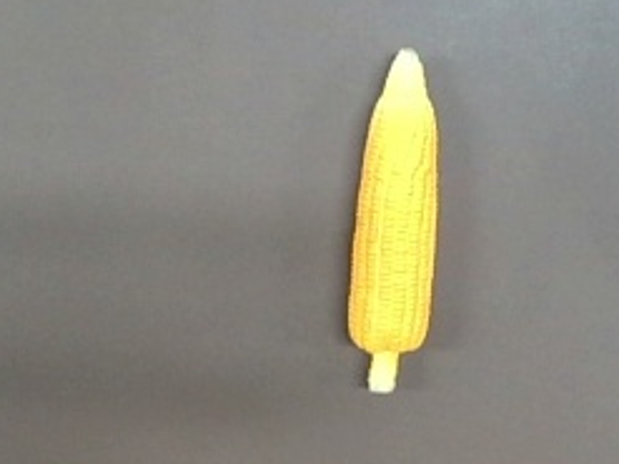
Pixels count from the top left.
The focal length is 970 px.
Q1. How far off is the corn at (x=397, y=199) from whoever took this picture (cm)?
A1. 56 cm

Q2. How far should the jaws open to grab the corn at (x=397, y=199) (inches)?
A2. 2 in

